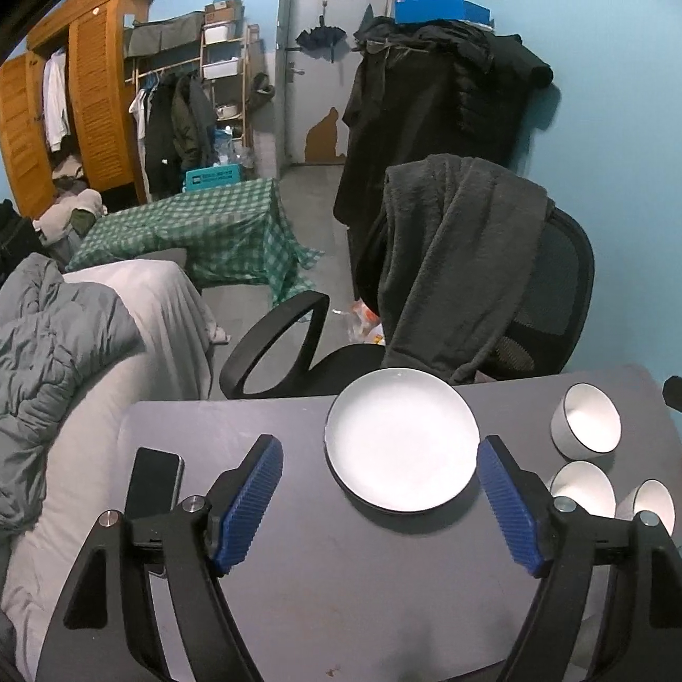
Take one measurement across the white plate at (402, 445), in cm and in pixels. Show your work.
Physical size: about 17.0 cm
Opposite edges: (336, 399), (468, 483)
Apparent size = sqrt((468 - 336)^2 + (483 - 399)^2) = 156 px
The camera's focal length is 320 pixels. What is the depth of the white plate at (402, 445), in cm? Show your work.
Distance from the camera = focal length * physical size / apparent size = 320 * 17.0 / 156 = 34.9 cm
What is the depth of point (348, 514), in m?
0.320
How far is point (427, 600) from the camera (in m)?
0.266
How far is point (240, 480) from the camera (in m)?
0.082
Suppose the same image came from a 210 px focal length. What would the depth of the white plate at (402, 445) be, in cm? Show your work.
Distance from the camera = focal length * physical size / apparent size = 210 * 17.0 / 156 = 22.9 cm
